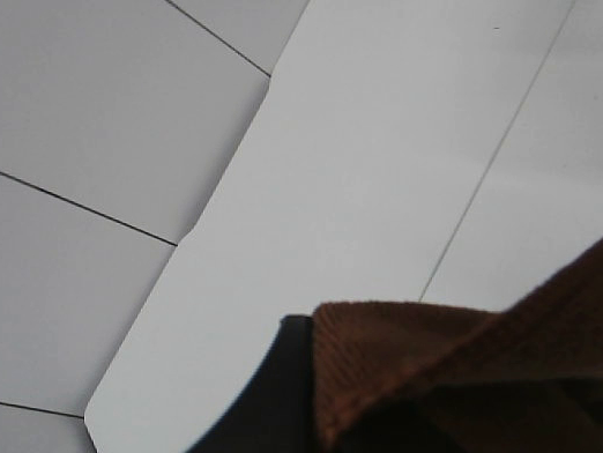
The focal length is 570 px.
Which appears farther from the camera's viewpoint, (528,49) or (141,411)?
(141,411)

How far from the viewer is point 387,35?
893mm

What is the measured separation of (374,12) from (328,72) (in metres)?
0.12

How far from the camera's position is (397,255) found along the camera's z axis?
2.373ft

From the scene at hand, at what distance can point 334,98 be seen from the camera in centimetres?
92.7

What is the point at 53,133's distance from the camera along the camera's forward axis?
2.816 ft

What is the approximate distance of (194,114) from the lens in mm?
985

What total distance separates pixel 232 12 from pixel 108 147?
0.32 metres

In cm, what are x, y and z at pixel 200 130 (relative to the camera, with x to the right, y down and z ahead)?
(-17.7, -16.9, 99.9)

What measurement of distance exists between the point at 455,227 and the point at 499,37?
0.26 m

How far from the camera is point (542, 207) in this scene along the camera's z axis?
618 mm

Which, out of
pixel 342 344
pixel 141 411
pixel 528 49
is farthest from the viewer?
pixel 141 411

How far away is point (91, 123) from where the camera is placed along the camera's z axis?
2.912ft

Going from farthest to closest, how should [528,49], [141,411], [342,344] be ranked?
[141,411]
[528,49]
[342,344]

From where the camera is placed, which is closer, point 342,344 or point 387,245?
point 342,344

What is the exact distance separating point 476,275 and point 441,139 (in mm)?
195

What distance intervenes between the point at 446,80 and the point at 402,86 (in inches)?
2.97

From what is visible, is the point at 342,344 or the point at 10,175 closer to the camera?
the point at 342,344

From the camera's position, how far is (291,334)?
0.11 metres

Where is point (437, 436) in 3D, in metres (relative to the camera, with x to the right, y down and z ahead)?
(0.018, 0.027, 0.075)

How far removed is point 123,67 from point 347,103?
35.6 cm

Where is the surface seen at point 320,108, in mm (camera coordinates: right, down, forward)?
(32, -198, 944)

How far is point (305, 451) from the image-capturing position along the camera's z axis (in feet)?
0.24
